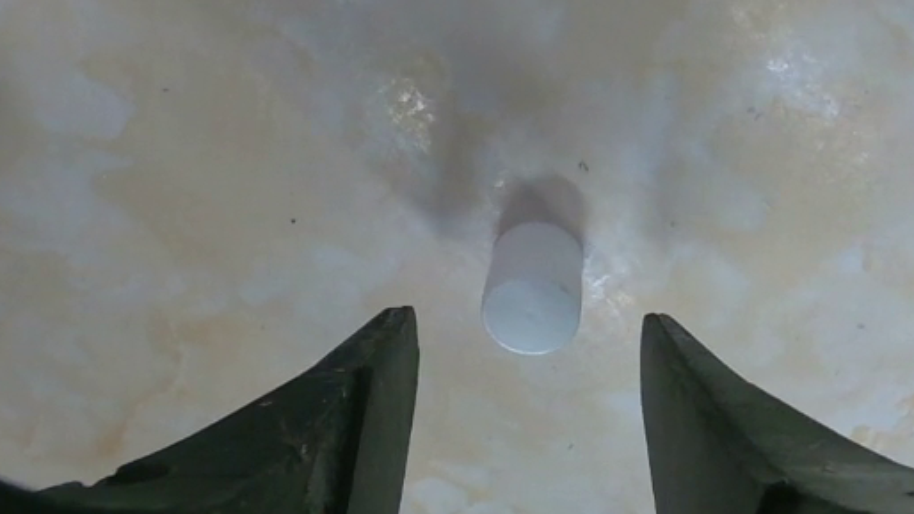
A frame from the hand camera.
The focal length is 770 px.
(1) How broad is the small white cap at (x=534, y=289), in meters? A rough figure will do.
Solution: Somewhere near 0.02 meters.
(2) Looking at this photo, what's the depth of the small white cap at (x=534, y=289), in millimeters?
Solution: 148 millimeters or so.
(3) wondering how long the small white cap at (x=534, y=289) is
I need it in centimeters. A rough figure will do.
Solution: Probably 3 centimeters.
